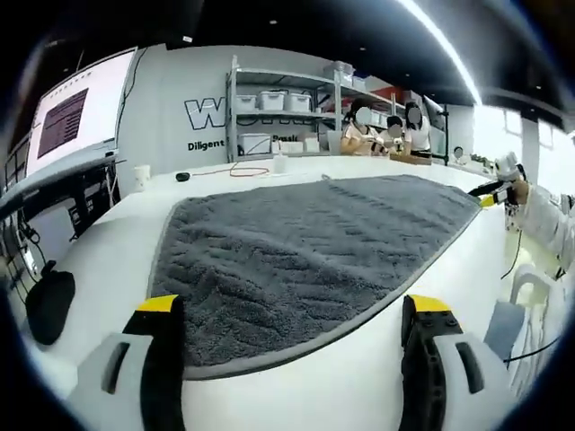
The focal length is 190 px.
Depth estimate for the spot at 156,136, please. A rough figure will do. 1.9 metres
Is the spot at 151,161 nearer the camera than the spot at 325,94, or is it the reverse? the spot at 151,161
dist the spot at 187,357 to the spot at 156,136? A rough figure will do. 2.7 metres
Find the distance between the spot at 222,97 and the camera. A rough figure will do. 2.2 metres
